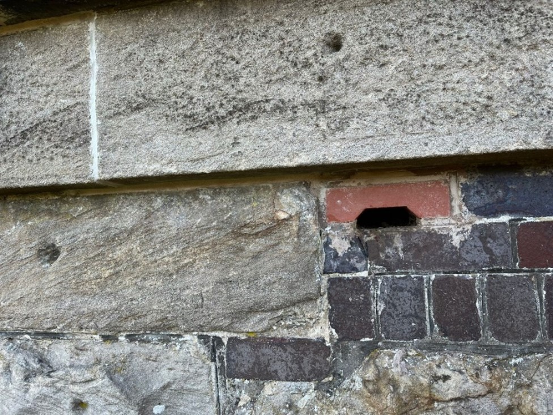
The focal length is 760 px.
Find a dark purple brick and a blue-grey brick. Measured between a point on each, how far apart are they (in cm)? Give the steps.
Dark purple brick: pixel (441, 249), depth ~ 120.4 cm
Blue-grey brick: pixel (344, 251), depth ~ 124.0 cm
Gap in the image plane ~ 15.1 cm
Depth gap = 124.0 - 120.4 = 3.6 cm
Total distance = sqrt(gap in the image plane**2 + depth gap**2) = sqrt(15.1**2 + 3.6**2) = 15.5 cm
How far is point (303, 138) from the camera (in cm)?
118.3
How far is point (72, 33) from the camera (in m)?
1.291
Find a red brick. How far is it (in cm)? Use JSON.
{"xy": [388, 198], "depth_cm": 122.6}
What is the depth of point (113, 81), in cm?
125.9
